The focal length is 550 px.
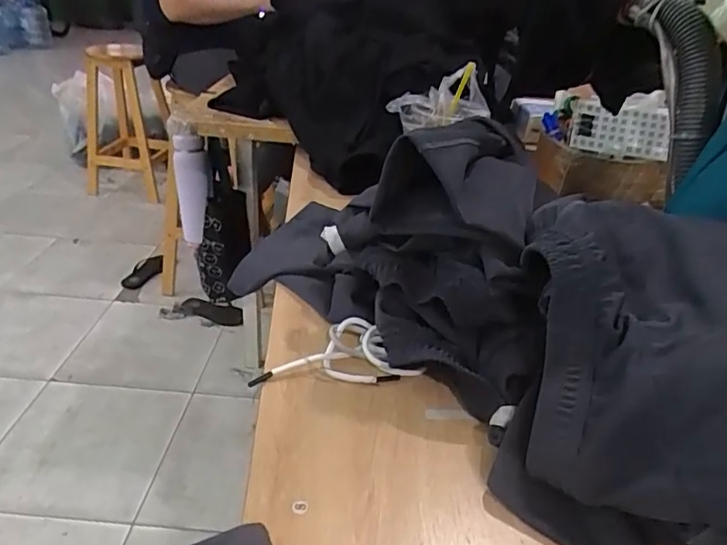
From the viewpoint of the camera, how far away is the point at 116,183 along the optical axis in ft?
8.811

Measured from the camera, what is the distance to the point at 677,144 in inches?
23.28

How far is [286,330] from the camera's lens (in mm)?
569

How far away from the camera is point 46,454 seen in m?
1.324

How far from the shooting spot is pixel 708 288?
411mm

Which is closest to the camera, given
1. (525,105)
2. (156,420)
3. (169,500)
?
(525,105)

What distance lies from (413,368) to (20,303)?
69.45 inches

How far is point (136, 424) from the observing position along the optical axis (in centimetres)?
142.1

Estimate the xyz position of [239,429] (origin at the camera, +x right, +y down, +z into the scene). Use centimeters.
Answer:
(-31.4, 39.7, 139.6)

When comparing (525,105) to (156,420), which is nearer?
(525,105)

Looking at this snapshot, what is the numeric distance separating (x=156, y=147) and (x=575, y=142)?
2342 millimetres

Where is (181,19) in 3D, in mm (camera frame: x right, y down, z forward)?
(-472, -656, 1431)

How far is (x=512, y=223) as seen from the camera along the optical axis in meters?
0.489

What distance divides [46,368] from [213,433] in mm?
609

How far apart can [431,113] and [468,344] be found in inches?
16.97

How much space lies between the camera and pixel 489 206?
1.614 ft

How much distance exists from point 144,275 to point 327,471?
5.914 feet

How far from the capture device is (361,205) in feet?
1.771

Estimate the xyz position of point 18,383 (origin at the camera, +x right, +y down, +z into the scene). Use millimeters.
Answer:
(-964, 310, 1540)

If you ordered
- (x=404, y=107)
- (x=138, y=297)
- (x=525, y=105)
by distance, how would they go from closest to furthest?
(x=404, y=107), (x=525, y=105), (x=138, y=297)

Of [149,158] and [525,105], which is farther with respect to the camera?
[149,158]

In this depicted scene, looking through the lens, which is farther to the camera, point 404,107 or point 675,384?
point 404,107

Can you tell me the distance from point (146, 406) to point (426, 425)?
47.89 inches
